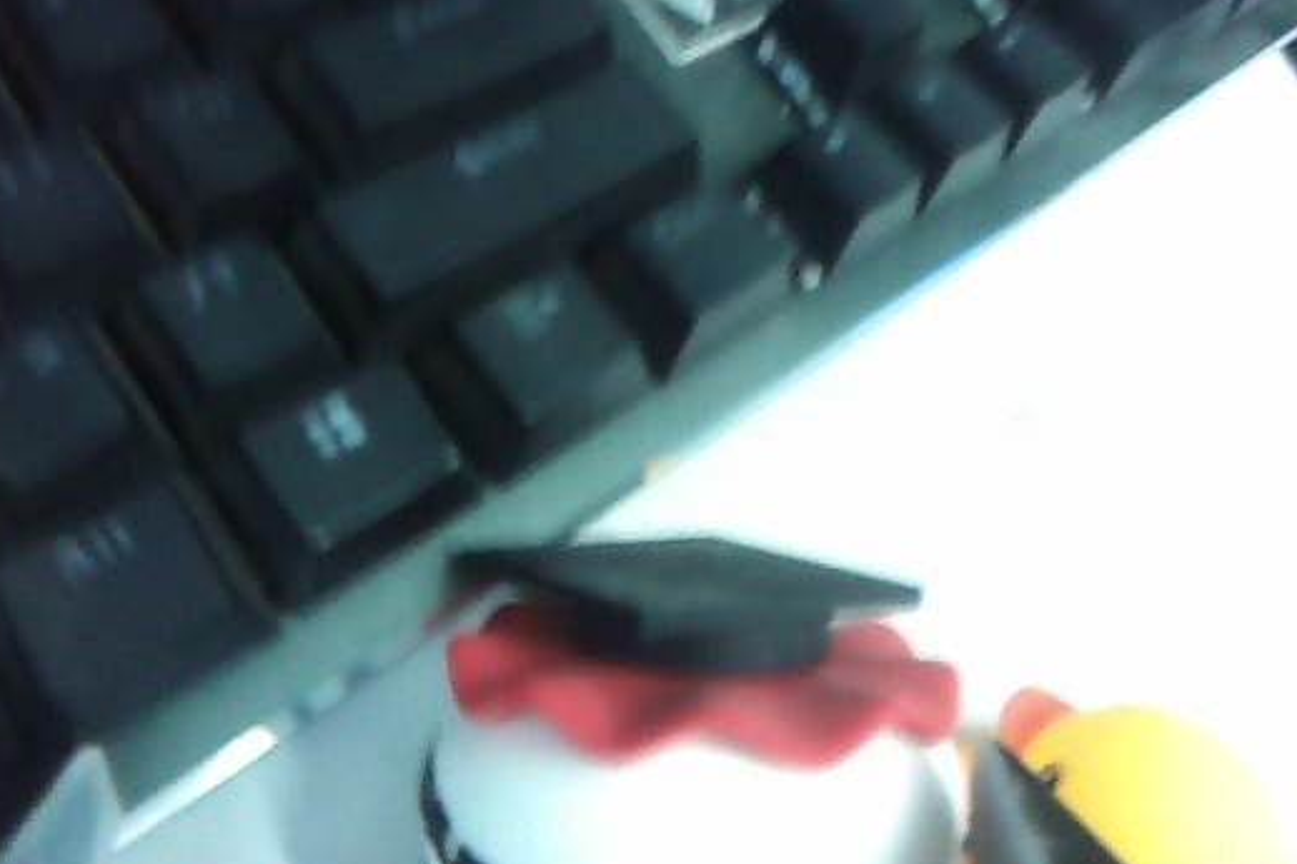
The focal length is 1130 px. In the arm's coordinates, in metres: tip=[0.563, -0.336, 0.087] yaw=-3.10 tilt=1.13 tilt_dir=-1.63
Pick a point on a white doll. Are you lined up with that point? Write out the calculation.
White doll: pixel (682, 765)
Spot straight below the gripper: (520, 771)
Offset right in the picture ≈ 0.013 m
Offset up in the picture ≈ 0.000 m
Picture right, in the arm's axes = (cos(yaw), sin(yaw)) = (cos(-3.10), sin(-3.10)) = (-0.999, -0.042)
Picture up, in the arm's axes = (-sin(yaw), cos(yaw)) = (0.042, -0.999)
Move = offset right × picture right + offset up × picture up = 0.013 × (-0.999, -0.042) + 0.000 × (0.042, -0.999) = (-0.013, -0.001) m
Goal = tip + move = (0.563, -0.336) + (-0.013, -0.001) = (0.550, -0.337) m
Distance to move = √((-0.013)² + (-0.001)²) = 0.013 m
Lined up (within 0.02 m)? 0.013 < 0.02, so yes
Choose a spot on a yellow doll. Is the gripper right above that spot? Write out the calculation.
Yellow doll: pixel (1158, 812)
Spot straight below the gripper: (520, 771)
Offset right in the picture ≈ 0.063 m
Offset up in the picture ≈ 0.000 m
Picture right, in the arm's axes = (cos(yaw), sin(yaw)) = (cos(-3.10), sin(-3.10)) = (-0.999, -0.042)
Picture up, in the arm's axes = (-sin(yaw), cos(yaw)) = (0.042, -0.999)
Move = offset right × picture right + offset up × picture up = 0.063 × (-0.999, -0.042) + 0.000 × (0.042, -0.999) = (-0.063, -0.003) m
Goal = tip + move = (0.563, -0.336) + (-0.063, -0.003) = (0.500, -0.339) m
Distance to move = √((-0.063)² + (-0.003)²) = 0.063 m
Lined up (within 0.02 m)? 0.063 ≥ 0.02, so no
